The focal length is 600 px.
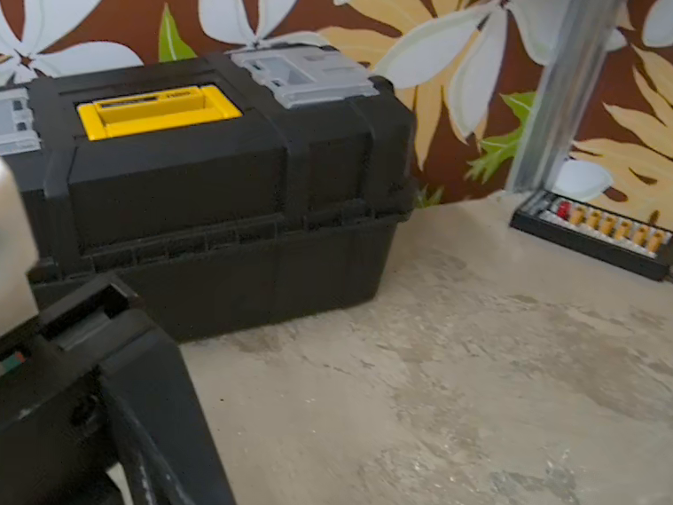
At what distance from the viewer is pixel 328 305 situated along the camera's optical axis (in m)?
0.580

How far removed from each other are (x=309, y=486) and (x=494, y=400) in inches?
6.87

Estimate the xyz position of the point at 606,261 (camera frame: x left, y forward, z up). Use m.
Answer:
(-0.251, 0.718, -0.014)

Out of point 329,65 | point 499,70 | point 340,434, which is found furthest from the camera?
point 499,70

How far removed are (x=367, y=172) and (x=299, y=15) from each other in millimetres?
214

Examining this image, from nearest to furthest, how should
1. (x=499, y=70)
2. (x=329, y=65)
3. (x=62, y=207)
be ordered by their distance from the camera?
(x=62, y=207) < (x=329, y=65) < (x=499, y=70)

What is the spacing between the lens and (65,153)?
0.396m

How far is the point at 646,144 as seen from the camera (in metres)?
0.769

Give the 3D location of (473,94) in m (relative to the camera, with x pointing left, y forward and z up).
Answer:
(-0.140, 0.791, 0.165)

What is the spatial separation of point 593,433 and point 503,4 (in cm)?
43.4

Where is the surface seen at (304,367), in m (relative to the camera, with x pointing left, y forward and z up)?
(0.030, 0.524, -0.093)

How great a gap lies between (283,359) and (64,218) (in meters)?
0.226

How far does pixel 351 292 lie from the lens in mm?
583

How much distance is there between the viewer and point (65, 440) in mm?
139

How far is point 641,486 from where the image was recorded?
48.3 centimetres

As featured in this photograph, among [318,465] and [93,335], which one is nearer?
[93,335]

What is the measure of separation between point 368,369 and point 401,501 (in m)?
0.122

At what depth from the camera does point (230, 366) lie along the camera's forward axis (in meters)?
0.509

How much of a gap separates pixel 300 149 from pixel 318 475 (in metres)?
0.224

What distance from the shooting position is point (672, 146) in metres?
0.743

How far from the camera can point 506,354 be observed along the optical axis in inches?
22.74

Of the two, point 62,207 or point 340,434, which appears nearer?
point 62,207

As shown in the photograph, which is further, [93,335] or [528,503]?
[528,503]
